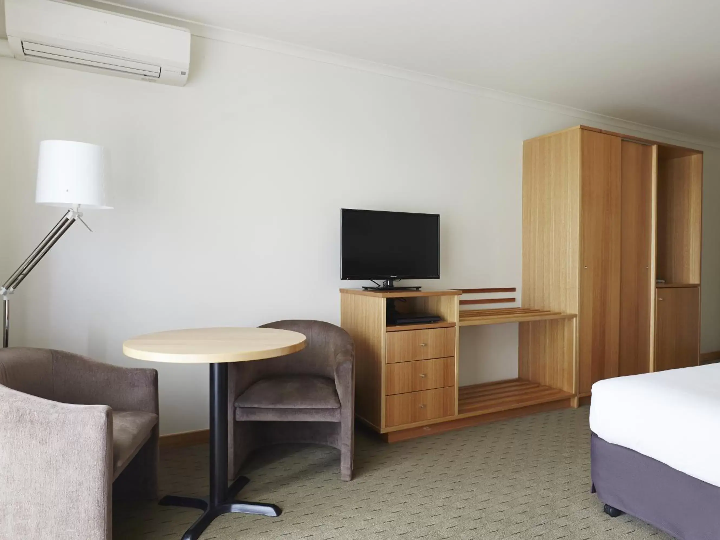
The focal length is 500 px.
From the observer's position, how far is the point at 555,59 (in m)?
3.63

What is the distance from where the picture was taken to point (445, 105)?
410 cm

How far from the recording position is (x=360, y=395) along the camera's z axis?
336 cm

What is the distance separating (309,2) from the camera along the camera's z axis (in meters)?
2.85

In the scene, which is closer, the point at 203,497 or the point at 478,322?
the point at 203,497

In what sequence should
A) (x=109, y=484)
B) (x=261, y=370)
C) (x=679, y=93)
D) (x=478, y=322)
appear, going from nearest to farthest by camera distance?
1. (x=109, y=484)
2. (x=261, y=370)
3. (x=478, y=322)
4. (x=679, y=93)

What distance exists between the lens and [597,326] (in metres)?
4.12

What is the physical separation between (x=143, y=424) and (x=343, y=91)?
2.60 metres

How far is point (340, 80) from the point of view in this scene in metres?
3.63

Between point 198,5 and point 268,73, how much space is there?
618 millimetres

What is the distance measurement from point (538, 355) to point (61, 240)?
3.67 m

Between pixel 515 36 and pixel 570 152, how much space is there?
117 cm

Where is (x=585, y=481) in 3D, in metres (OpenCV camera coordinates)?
(1.19, 1.12, 2.65)

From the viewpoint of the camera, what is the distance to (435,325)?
3326 mm

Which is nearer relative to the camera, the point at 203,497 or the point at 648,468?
the point at 648,468

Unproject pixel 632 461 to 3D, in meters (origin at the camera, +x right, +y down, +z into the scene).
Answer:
(1.15, 0.81, 2.12)

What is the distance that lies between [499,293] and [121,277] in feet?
9.80

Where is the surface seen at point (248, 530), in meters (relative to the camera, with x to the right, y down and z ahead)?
(-0.48, 1.13, 2.16)

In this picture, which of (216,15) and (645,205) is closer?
(216,15)

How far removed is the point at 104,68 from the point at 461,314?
288cm

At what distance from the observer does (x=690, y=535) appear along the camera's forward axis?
1.91 m

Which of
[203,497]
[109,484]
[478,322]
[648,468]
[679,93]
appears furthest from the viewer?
[679,93]

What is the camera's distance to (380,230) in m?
3.49
